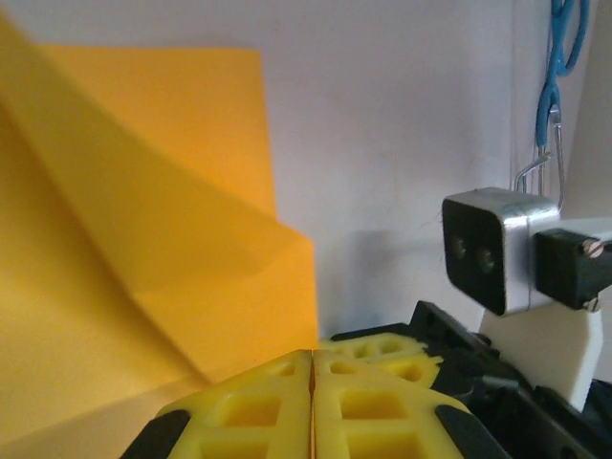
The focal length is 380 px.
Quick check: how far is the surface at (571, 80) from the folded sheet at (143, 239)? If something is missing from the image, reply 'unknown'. 23.3 inches
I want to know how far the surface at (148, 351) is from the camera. 4.2 inches
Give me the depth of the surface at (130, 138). 3.5 inches
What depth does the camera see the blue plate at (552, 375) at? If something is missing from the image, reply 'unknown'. unknown
